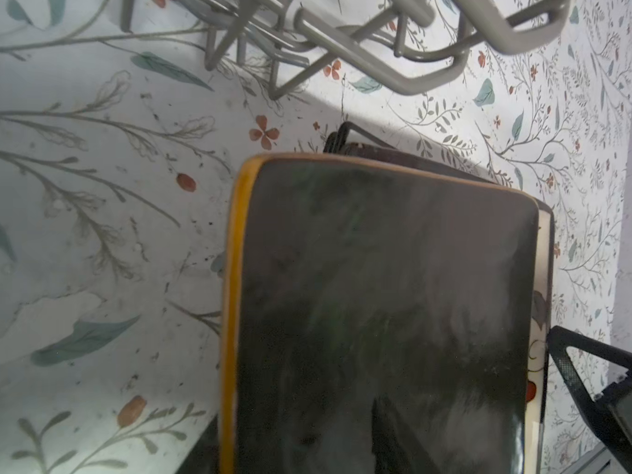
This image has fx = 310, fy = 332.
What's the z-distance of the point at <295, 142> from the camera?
15.4 centimetres.

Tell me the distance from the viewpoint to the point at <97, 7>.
10.6 centimetres.

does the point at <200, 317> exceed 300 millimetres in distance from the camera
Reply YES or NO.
NO.

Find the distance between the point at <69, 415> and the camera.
10.6 centimetres.

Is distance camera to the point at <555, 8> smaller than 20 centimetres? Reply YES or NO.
YES.

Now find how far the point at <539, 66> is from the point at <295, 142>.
30.3 centimetres.

